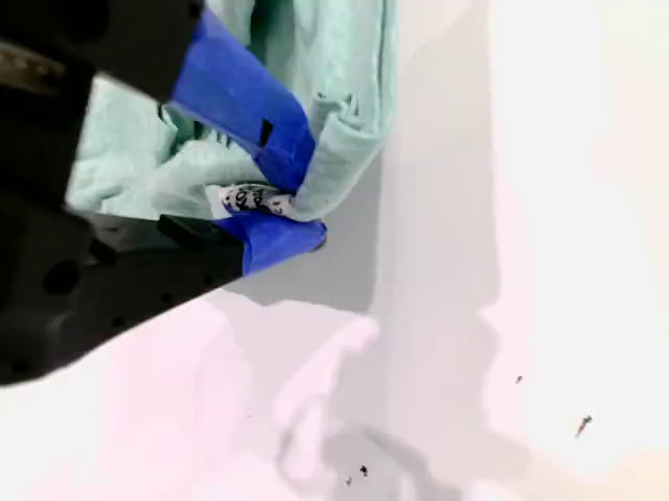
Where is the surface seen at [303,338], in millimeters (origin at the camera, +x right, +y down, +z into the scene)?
(-15, 37, 184)

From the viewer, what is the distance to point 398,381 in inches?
6.23

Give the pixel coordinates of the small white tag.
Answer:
(249, 199)

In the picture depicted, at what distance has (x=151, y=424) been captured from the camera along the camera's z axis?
225mm

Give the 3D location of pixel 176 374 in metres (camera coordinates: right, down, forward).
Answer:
(-0.086, 0.063, 0.219)

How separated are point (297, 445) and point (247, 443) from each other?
0.027 m

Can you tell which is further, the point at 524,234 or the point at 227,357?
the point at 227,357

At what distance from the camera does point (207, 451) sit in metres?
0.203

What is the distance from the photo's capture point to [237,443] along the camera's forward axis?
0.194 metres

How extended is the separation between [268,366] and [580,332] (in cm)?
12.8

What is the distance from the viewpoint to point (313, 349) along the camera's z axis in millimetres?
181

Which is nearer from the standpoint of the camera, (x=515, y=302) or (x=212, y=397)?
(x=515, y=302)

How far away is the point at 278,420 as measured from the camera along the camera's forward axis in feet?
0.609

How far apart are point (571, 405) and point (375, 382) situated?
69 mm

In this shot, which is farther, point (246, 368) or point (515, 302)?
point (246, 368)

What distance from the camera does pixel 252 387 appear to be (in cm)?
19.3

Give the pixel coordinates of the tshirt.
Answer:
(315, 63)

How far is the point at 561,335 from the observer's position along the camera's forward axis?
129 mm

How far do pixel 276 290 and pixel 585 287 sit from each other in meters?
0.126
